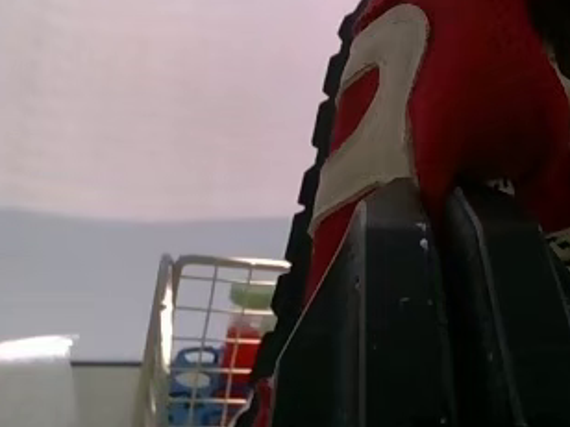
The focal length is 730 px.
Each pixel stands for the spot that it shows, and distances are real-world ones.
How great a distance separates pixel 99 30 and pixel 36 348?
0.304 metres

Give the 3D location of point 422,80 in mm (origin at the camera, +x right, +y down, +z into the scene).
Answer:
(19, -18, 99)

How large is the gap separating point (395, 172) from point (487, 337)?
0.035 m

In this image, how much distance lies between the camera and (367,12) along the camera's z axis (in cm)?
12.6

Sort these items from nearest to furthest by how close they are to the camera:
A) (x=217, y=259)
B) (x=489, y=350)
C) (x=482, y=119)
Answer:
(x=489, y=350) → (x=482, y=119) → (x=217, y=259)

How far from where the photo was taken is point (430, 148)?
92 millimetres

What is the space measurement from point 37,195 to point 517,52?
0.710 m

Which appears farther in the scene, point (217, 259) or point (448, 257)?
point (217, 259)

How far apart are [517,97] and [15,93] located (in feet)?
2.288

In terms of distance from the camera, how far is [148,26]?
2.427 ft

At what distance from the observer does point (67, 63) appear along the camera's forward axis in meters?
0.726

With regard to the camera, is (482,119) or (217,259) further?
(217,259)

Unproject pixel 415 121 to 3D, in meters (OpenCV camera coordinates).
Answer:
(0.018, -0.012, 0.096)

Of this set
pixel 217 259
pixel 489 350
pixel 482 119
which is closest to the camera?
pixel 489 350

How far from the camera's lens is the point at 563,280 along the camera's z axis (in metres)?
0.069

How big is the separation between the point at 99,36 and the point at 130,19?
0.114 ft

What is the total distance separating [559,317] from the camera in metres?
0.065

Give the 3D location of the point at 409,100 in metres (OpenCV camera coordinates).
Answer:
(0.017, -0.016, 0.100)

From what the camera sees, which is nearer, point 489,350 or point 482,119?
point 489,350

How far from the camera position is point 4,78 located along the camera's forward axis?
713 mm

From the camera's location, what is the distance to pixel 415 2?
0.112 meters

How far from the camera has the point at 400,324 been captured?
0.066 m
